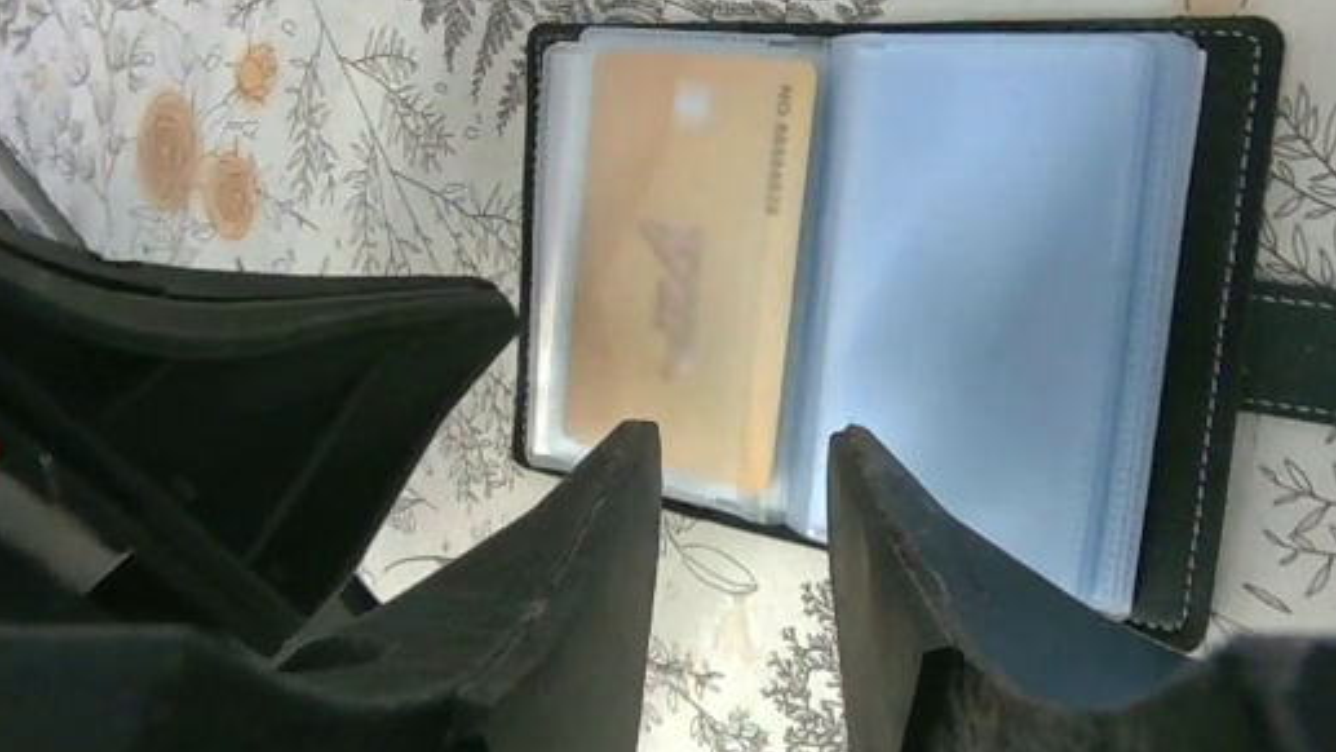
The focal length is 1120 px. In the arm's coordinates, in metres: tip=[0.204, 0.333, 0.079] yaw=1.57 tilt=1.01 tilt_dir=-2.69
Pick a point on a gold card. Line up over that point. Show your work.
Gold card: pixel (701, 114)
Spot straight below the gripper: (943, 415)
Gap right in the image ~ -0.050 m
Gap up in the image ~ 0.058 m
Image right, in the arm's axes = (cos(yaw), sin(yaw)) = (cos(1.57), sin(1.57)) = (0.001, 1.000)
Image up, in the arm's axes = (-sin(yaw), cos(yaw)) = (-1.000, 0.001)
Move = gap right * image right + gap up * image up = -0.050 * (0.001, 1.000) + 0.058 * (-1.000, 0.001) = (-0.058, -0.050) m
New position = tip + move = (0.204, 0.333) + (-0.058, -0.050) = (0.146, 0.283) m
Length of the move = sqrt((-0.058)**2 + (-0.050)**2) = 0.077 m
Lined up before moving (within 0.02 m)? 0.077 >= 0.02, so no
